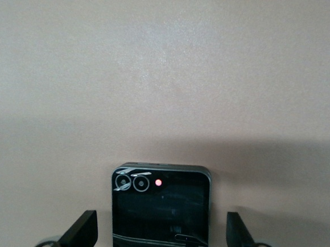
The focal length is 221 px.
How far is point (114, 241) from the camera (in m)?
0.16
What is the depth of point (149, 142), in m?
0.17
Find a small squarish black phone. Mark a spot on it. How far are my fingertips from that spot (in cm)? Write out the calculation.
Where the fingertips would meet: pixel (163, 217), depth ≈ 16.4 cm
Small squarish black phone: pixel (162, 221), depth ≈ 15.5 cm
Ahead = object depth - fingertip depth = 15.5 - 16.4 = -0.9 cm
Right of the fingertips ≈ -0.1 cm
Down from the fingertips ≈ 0.0 cm
Total distance = √(ahead² + right² + down²) = √((-0.9)² + (-0.1)² + 0.0²) = 0.9 cm
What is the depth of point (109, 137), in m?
0.17
